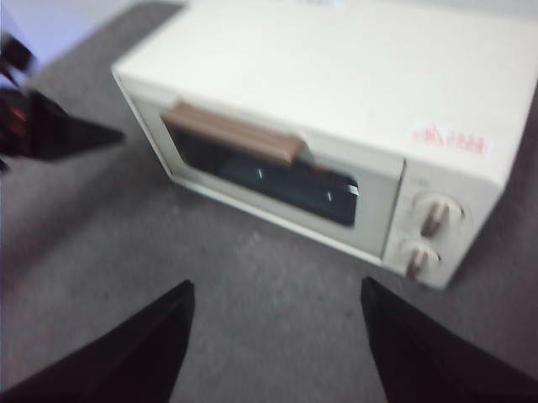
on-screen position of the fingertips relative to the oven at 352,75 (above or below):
Below.
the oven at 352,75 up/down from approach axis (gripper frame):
5.4 centimeters up.
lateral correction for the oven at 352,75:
Right.
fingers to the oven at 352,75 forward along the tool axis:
23.7 centimeters.
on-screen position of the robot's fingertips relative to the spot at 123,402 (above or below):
Above.
